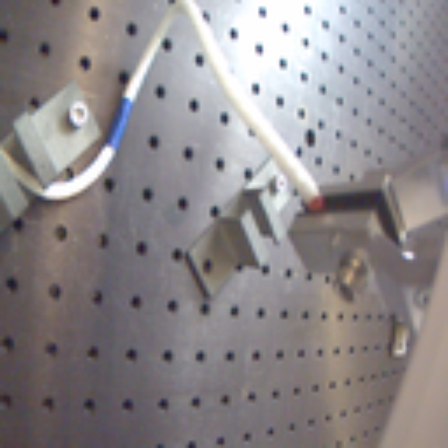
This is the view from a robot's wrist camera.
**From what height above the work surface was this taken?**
Approx. 20.4 cm.

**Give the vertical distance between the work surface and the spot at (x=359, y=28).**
Approx. 0.0 cm.

